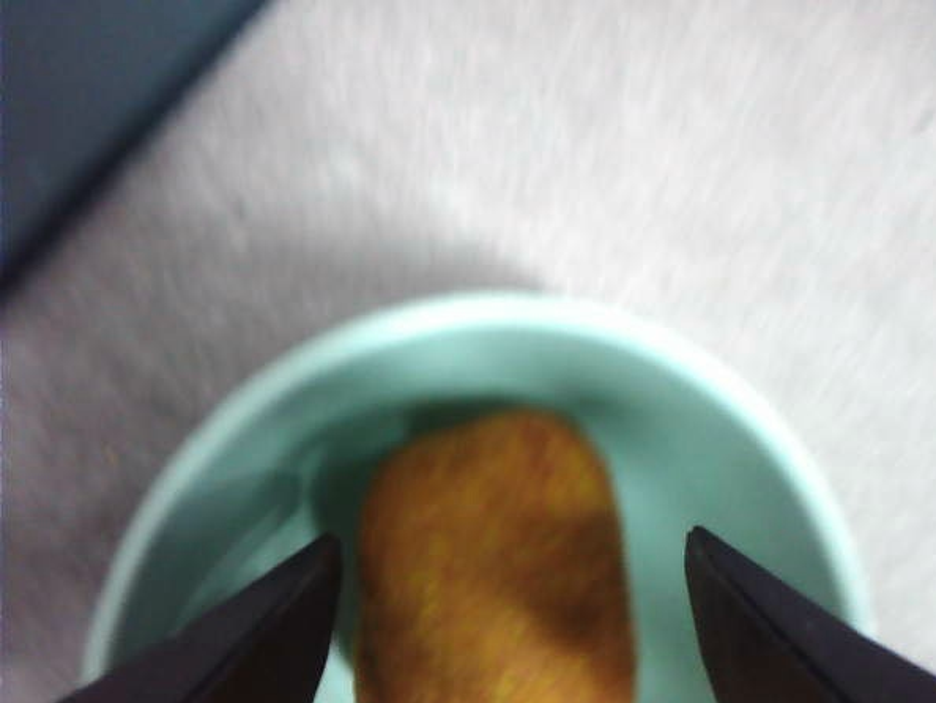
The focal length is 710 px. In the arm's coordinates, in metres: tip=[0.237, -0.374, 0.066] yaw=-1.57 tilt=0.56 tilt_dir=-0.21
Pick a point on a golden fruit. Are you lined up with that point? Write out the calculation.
Golden fruit: pixel (497, 585)
Spot straight below the gripper: (521, 551)
Offset right in the picture ≈ -0.004 m
Offset up in the picture ≈ -0.006 m
Picture right, in the arm's axes = (cos(yaw), sin(yaw)) = (cos(-1.57), sin(-1.57)) = (0.001, -1.000)
Picture up, in the arm's axes = (-sin(yaw), cos(yaw)) = (1.000, 0.001)
Move = offset right * picture right + offset up * picture up = -0.004 * (0.001, -1.000) + (-0.006) * (1.000, 0.001) = (-0.006, 0.004) m
New position = tip + move = (0.237, -0.374) + (-0.006, 0.004) = (0.231, -0.370) m
Length of the move = sqrt((-0.006)^2 + 0.004^2) = 0.007 m
Lined up (within 0.02 m)? 0.007 < 0.02, so yes
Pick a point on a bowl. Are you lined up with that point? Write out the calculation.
Bowl: pixel (741, 457)
Spot straight below the gripper: (521, 551)
Offset right in the picture ≈ 0.039 m
Offset up in the picture ≈ 0.016 m
Picture right, in the arm's axes = (cos(yaw), sin(yaw)) = (cos(-1.57), sin(-1.57)) = (0.001, -1.000)
Picture up, in the arm's axes = (-sin(yaw), cos(yaw)) = (1.000, 0.001)
Move = offset right * picture right + offset up * picture up = 0.039 * (0.001, -1.000) + 0.016 * (1.000, 0.001) = (0.016, -0.039) m
New position = tip + move = (0.237, -0.374) + (0.016, -0.039) = (0.253, -0.413) m
Length of the move = sqrt(0.016^2 + (-0.039)^2) = 0.042 m
Lined up (within 0.02 m)? 0.042 >= 0.02, so no
